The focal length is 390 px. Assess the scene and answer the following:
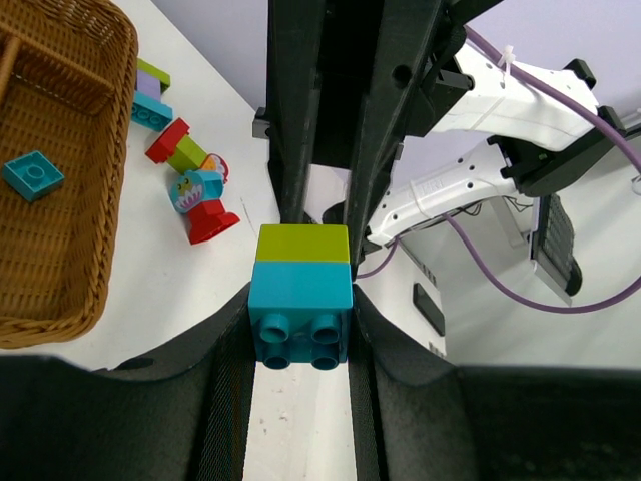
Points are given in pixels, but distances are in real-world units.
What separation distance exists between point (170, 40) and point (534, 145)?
0.544 metres

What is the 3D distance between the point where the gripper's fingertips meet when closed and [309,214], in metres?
0.584

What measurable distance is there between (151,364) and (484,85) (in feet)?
1.064

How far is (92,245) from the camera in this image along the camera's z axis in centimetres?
33.7

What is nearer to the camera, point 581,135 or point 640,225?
point 581,135

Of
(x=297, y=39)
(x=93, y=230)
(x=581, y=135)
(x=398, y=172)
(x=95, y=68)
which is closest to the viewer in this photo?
(x=297, y=39)

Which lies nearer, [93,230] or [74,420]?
[74,420]

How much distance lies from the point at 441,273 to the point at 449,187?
73.6 cm

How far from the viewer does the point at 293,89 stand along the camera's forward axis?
0.149 meters

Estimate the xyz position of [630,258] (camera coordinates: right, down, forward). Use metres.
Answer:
(0.856, 0.041, 1.065)

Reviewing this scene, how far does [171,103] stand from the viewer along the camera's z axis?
557mm

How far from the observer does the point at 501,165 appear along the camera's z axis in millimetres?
461

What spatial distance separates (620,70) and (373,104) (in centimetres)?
74.9

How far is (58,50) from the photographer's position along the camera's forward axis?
427 mm

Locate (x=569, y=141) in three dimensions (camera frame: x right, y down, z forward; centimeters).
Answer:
(25.8, -10.4, 40.0)

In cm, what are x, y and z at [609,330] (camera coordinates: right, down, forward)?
(100.8, 30.3, 134.6)

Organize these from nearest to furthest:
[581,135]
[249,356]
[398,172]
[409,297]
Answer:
[249,356], [581,135], [398,172], [409,297]

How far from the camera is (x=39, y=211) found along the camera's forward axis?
35.2 centimetres

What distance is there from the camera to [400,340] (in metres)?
0.091

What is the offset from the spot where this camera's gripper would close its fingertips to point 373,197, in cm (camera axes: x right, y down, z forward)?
(2.9, -3.7, 1.8)

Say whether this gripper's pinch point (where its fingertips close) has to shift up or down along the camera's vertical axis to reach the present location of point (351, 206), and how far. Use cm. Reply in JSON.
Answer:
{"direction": "up", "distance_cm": 3.2}

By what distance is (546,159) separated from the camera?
430mm

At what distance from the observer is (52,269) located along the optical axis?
34.1 cm

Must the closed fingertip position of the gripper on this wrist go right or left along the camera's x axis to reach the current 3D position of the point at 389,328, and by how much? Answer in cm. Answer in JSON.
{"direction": "right", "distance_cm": 2.4}

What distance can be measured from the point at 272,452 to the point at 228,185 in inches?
14.42

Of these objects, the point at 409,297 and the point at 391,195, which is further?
the point at 409,297

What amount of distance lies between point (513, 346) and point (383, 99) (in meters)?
1.557
